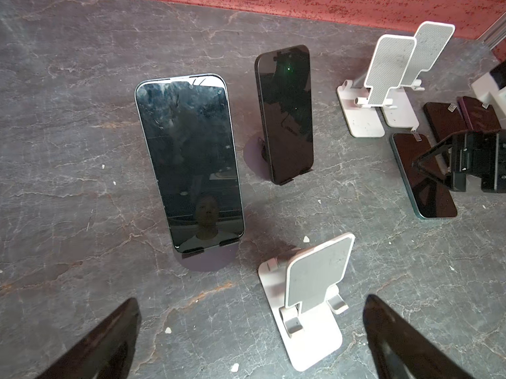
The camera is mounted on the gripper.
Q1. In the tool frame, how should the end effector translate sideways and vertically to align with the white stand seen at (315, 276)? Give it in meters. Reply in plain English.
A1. To center the white stand seen at (315, 276) on the tool axis, the gripper moves 0.056 meters to the right and 0.068 meters down.

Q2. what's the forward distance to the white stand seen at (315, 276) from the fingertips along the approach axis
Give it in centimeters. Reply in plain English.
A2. For the fingertips to be even with the white stand seen at (315, 276), the arm must advance 7.7 centimeters.

